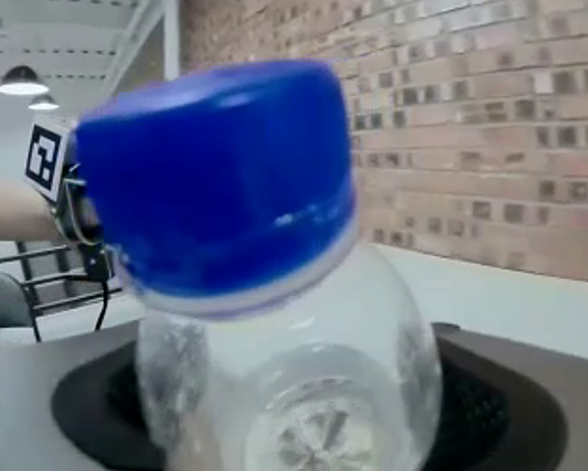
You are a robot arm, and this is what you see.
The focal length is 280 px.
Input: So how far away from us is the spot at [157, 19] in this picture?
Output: 2.09 metres
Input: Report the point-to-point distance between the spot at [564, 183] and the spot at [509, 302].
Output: 0.29 metres
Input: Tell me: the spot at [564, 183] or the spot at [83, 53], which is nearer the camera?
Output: The spot at [564, 183]
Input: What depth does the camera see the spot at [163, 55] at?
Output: 2.13 metres
